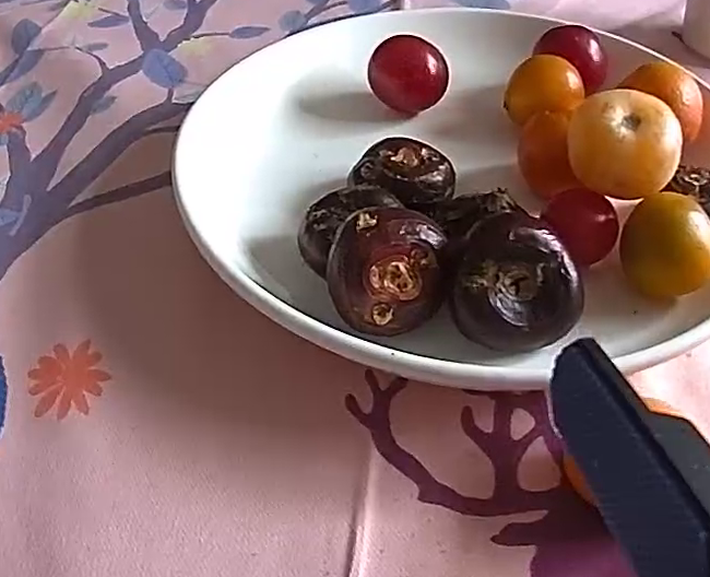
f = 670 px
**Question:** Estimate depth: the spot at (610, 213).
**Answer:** Its depth is about 23.4 cm.

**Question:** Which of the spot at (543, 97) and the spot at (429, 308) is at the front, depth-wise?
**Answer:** It looks like the spot at (429, 308) is nearer.

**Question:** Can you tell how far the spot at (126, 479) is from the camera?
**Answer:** 19.8 cm, roughly.

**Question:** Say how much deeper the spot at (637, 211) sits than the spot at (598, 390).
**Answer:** That's about 11.9 cm.

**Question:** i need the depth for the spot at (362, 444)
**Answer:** Depth: 20.9 cm.

